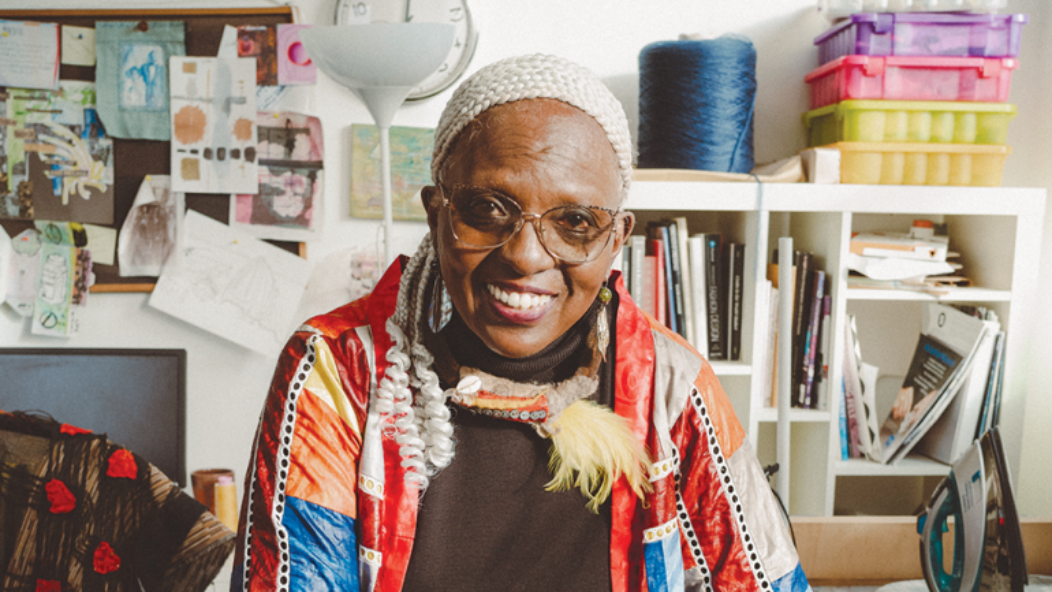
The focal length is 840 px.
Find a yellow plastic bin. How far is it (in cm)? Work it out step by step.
Position in the image: (909, 122)
Endpoints: (805, 125), (1013, 116)
Apparent size = √((1013 - 805)² + (125 - 116)²) = 208 px
Real size ≈ 32.9 cm
Depth = focal length × real size / apparent size = 840 × 32.9 / 208 = 132.9 cm
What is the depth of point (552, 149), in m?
0.721
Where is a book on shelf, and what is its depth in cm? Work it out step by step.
Position in the image: (932, 376)
Endpoints: (887, 462), (965, 313)
Apparent size = √((965 - 887)² + (462 - 313)²) = 168 px
Real size ≈ 27.5 cm
Depth = focal length × real size / apparent size = 840 × 27.5 / 168 = 137.5 cm
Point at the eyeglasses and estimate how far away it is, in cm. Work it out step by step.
Position in the image: (510, 218)
Endpoints: (443, 204), (610, 237)
Apparent size = √((610 - 443)² + (237 - 204)²) = 170 px
Real size ≈ 14.9 cm
Depth = focal length × real size / apparent size = 840 × 14.9 / 170 = 73.6 cm
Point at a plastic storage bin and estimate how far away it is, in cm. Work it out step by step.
Position in the image: (924, 34)
Endpoints: (814, 40), (1019, 32)
Apparent size = √((1019 - 814)² + (40 - 32)²) = 205 px
Real size ≈ 31.9 cm
Depth = focal length × real size / apparent size = 840 × 31.9 / 205 = 130.7 cm
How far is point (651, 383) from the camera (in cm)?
80.2
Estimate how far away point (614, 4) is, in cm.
151.1
